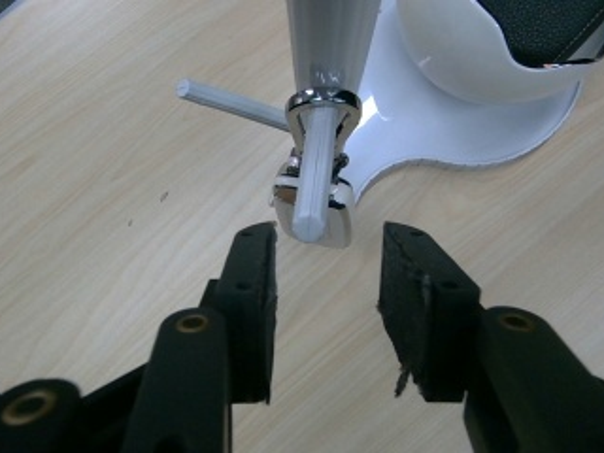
Input: How far is point <102, 104> from point <17, 140>? I need it in cm.
Output: 7.6
Input: Is there a clasp in this image?
Output: Yes.
Input: What's the depth to the peg at pixel <312, 185>? I need it in cm.
Output: 9.4
Input: Which one is more distant from the lens: point <244, 369> or point <83, 370>?
Output: point <83, 370>
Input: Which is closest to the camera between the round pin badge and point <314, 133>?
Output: Not in this picture.
